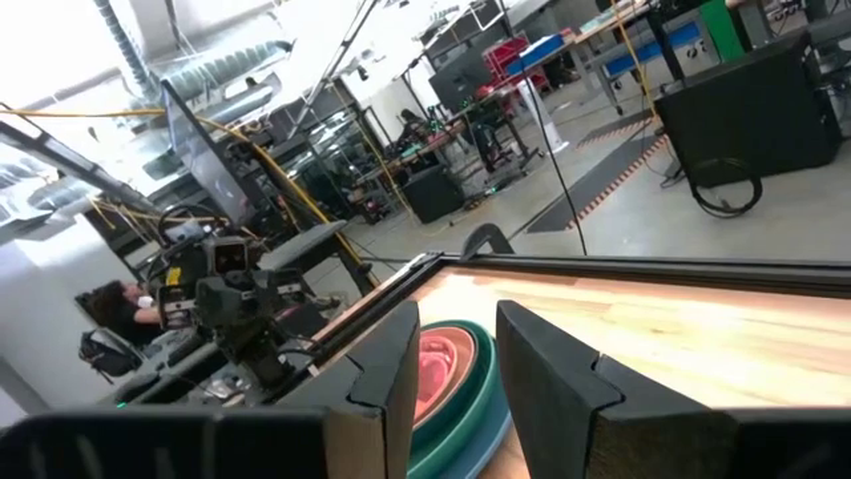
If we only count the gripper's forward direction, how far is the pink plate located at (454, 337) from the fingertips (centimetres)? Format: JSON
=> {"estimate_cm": 31.7}
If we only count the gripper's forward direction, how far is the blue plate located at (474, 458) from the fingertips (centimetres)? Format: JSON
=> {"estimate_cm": 15.2}
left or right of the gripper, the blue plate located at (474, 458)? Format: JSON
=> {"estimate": "right"}
